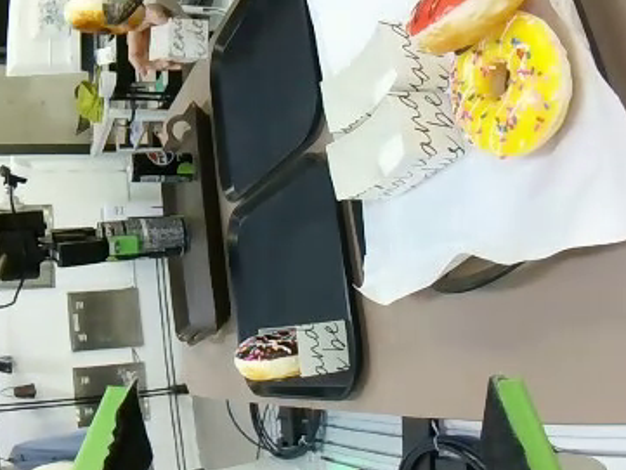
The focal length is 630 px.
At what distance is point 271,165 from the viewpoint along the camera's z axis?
787 millimetres

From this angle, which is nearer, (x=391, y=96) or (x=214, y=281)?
(x=391, y=96)

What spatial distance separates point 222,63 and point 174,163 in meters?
0.213

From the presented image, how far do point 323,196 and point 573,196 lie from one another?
1.116 ft

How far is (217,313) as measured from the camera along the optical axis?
0.961 m

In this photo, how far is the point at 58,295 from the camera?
3760 mm

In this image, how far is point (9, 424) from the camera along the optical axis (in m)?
3.464

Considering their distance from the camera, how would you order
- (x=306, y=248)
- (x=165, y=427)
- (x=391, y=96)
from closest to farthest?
(x=391, y=96)
(x=306, y=248)
(x=165, y=427)

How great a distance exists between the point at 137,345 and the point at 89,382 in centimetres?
40.8

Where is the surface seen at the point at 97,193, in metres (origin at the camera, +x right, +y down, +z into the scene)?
(-1.379, -0.263, 3.867)

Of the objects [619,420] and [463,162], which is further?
[463,162]

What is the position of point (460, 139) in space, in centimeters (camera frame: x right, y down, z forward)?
(10.7, -6.8, 44.2)

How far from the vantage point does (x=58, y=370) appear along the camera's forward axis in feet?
12.184

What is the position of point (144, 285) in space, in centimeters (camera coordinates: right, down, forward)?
(-111.2, 33.7, 405.2)

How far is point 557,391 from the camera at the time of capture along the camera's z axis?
38.7 cm

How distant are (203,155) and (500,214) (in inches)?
26.99

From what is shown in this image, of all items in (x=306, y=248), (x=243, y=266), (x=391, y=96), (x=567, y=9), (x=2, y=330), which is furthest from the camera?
(x=2, y=330)

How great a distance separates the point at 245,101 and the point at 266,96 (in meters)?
0.077

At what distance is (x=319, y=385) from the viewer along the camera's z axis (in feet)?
2.220

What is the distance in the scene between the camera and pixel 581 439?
519 mm

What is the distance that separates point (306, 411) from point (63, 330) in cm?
314.1

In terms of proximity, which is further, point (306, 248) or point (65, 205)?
point (65, 205)

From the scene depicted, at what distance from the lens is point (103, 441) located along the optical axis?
10.9 cm
